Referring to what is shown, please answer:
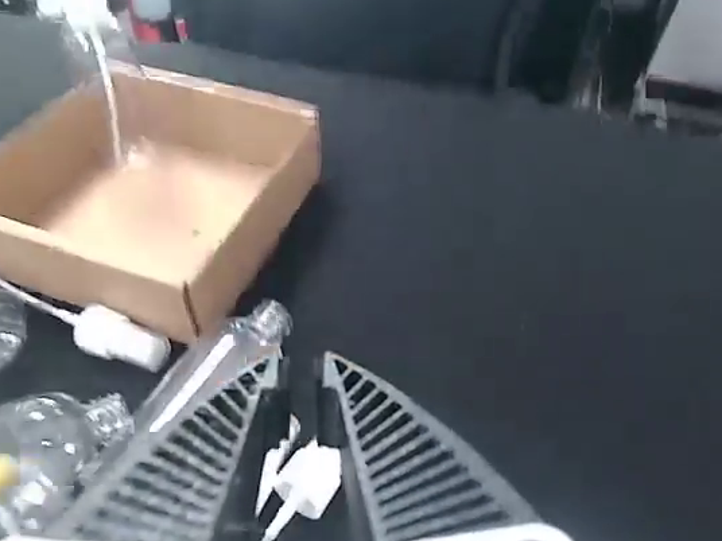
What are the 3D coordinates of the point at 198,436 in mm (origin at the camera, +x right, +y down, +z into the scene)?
(-27, 28, 101)

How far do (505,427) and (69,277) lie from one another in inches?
8.35

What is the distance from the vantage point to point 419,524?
0.085 m

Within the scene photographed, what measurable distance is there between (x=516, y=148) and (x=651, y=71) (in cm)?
121.4

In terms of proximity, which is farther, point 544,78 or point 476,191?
point 544,78

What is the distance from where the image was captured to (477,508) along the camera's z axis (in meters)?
0.087

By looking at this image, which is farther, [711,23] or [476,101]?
[711,23]

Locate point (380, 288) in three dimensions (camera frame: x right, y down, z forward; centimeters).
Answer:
(1.0, 0.9, 31.5)

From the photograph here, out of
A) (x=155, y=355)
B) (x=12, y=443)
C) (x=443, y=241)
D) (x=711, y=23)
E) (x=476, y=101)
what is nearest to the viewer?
(x=12, y=443)

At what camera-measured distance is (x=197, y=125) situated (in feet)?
1.182

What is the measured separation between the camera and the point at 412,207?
0.351 m

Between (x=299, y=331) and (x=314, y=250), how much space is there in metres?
0.052

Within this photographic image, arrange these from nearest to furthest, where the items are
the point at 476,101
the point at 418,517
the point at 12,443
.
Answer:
the point at 418,517
the point at 12,443
the point at 476,101

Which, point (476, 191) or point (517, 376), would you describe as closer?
point (517, 376)

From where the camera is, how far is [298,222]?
13.54 inches

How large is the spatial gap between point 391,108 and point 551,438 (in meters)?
0.235

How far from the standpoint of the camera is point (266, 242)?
0.323m

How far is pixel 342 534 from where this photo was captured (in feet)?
0.795

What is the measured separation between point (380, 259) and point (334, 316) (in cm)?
4.4

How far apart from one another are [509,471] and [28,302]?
0.804ft

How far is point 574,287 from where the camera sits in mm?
317

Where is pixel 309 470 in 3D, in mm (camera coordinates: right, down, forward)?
(-20, 79, 241)

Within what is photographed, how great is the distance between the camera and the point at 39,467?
23.3cm
